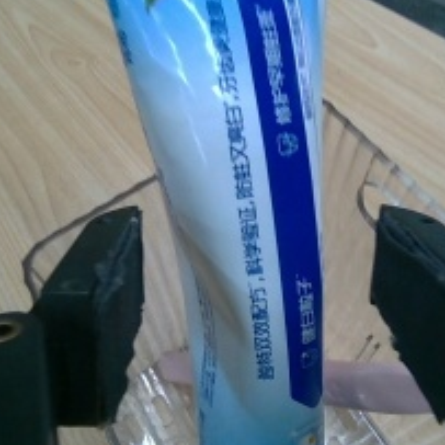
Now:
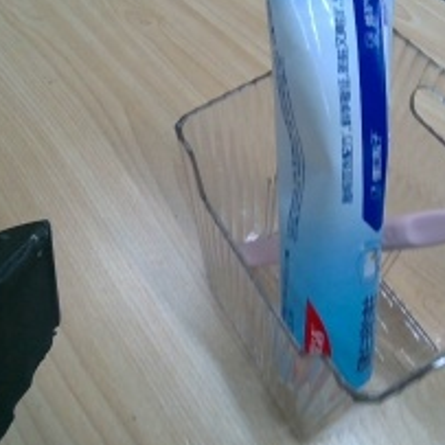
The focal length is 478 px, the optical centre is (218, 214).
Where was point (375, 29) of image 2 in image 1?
[294, 127]
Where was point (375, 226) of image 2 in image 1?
[310, 402]
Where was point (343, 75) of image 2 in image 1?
[245, 202]
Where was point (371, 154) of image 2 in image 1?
[298, 308]
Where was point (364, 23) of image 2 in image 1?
[275, 120]
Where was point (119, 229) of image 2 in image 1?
hidden
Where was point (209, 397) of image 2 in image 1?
out of view
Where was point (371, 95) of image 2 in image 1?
[291, 222]
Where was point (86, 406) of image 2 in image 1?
out of view
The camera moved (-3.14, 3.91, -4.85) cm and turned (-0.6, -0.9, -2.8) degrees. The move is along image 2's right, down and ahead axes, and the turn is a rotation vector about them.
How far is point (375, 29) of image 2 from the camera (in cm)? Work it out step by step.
Match in image 1: (294, 127)
Lens distortion: small
Corrected for the turn = (294, 127) rotated by (0.6, 0.9, 2.8) degrees = (306, 126)
Disparity in y = 126 − 29 = 97 px
Pixels from centre = 126 − 214 = -88 px
Depth = (focal length × move down − pixels from centre × move ahead) / disparity = (478 × 3.91 − (-88) × (-4.85)) / 97 = (1868.98 − 426.8) / 97 = 1442.18 / 97 = 14.9 cm
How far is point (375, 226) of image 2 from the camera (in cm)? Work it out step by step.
Match in image 1: (310, 402)
Lens distortion: small
Corrected for the turn = (310, 402) rotated by (0.6, 0.9, 2.8) degrees = (308, 401)
Disparity in y = 401 − 226 = 175 px
Pixels from centre = 401 − 214 = 187 px
Depth = (focal length × move down − pixels from centre × move ahead) / disparity = (478 × 3.91 − 187 × (-4.85)) / 175 = (1868.98 − (-906.95)) / 175 = 2775.93 / 175 = 15.9 cm
